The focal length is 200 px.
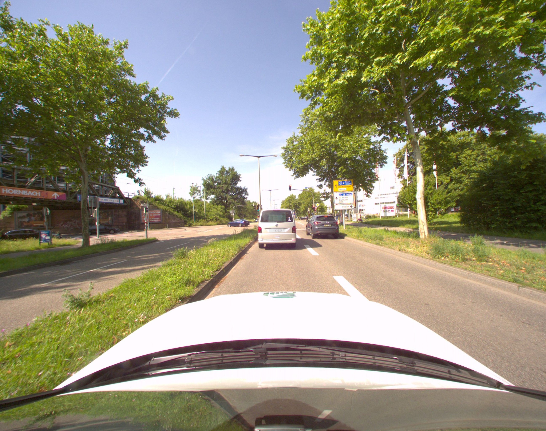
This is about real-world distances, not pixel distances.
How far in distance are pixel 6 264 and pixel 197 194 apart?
53375 millimetres

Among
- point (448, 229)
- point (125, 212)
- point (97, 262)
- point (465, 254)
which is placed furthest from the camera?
point (125, 212)

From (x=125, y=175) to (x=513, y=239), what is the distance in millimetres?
24584

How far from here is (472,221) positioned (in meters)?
13.9

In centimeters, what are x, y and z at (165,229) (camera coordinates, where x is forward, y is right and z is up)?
(3712, -2025, -275)

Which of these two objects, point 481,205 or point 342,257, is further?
point 481,205

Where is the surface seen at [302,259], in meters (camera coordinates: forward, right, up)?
(7.29, 0.92, -1.60)

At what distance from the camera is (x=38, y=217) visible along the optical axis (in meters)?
34.1

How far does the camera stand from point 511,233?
11168 millimetres

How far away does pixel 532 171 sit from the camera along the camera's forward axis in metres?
10.1

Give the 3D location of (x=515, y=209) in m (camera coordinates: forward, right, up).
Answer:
(11.44, 13.36, 0.24)

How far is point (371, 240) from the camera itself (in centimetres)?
1067

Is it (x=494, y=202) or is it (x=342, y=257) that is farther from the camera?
(x=494, y=202)

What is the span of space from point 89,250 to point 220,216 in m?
52.8

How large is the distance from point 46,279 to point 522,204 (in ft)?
67.4

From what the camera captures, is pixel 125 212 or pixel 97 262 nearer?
pixel 97 262

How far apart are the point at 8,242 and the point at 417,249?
28.6 meters

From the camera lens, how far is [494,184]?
1227cm

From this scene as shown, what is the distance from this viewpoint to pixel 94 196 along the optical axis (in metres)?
34.5

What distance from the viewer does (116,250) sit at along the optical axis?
12118 mm

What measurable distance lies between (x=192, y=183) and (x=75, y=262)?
137ft

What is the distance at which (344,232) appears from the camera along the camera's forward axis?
16.3 m

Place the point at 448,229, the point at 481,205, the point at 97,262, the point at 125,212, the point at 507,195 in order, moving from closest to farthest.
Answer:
the point at 97,262 < the point at 507,195 < the point at 481,205 < the point at 448,229 < the point at 125,212
